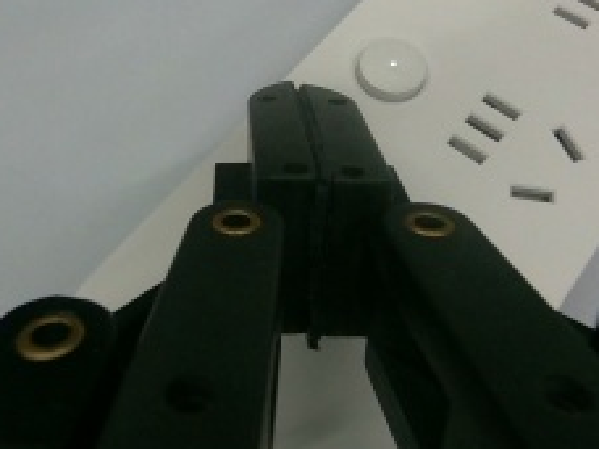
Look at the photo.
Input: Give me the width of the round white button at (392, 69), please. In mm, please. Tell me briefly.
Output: My estimate is 14 mm.
